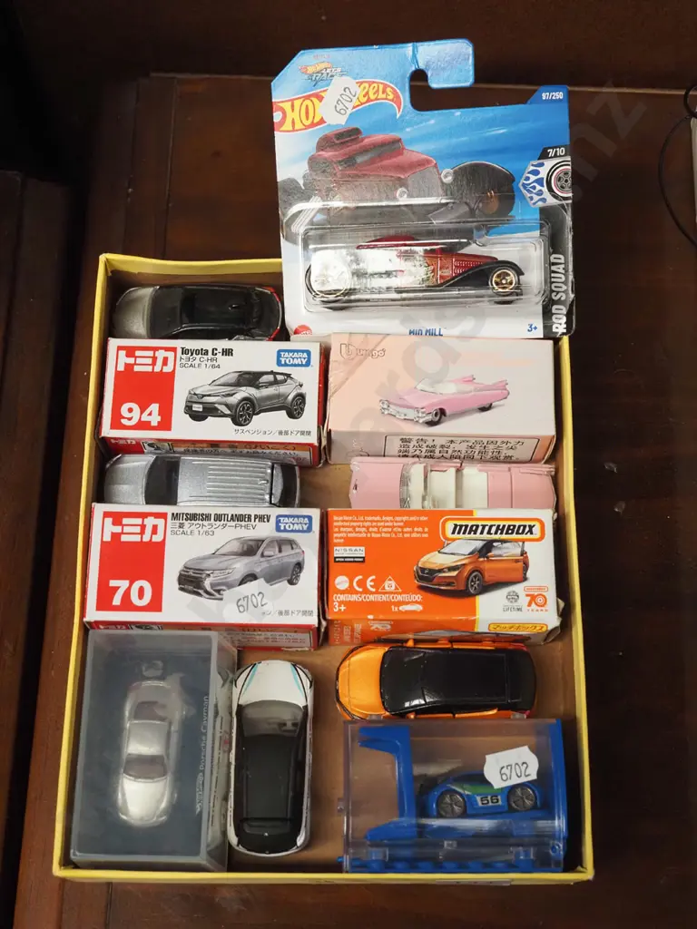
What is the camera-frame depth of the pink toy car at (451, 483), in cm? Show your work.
Opposite edges: (350, 483), (553, 484)
Physical span parallel to the image plane ≈ 7.6 cm
Span in the image = √((553 - 350)² + (484 - 483)²) = 203 px
Focal length ≈ 1290 px
Distance from the camera = focal length · physical span / span in the image = 1290 · 7.6 / 203 = 48.3 cm
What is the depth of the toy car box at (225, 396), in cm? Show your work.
Opposite edges: (103, 394), (323, 405)
Physical span parallel to the image plane ≈ 8.4 cm
Span in the image = √((323 - 103)² + (405 - 394)²) = 220 px
Distance from the camera = focal length · physical span / span in the image = 1290 · 8.4 / 220 = 49.3 cm
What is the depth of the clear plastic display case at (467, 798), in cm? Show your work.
Opposite edges: (344, 796), (567, 796)
Physical span parallel to the image plane ≈ 7.6 cm
Span in the image = 567 - 344 = 223 px
Distance from the camera = focal length · physical span / span in the image = 1290 · 7.6 / 223 = 44.0 cm
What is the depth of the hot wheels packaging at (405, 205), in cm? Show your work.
Opposite edges: (276, 188), (571, 188)
Physical span parallel to the image plane ≈ 10.4 cm
Span in the image = 571 - 276 = 295 px
Distance from the camera = focal length · physical span / span in the image = 1290 · 10.4 / 295 = 45.5 cm
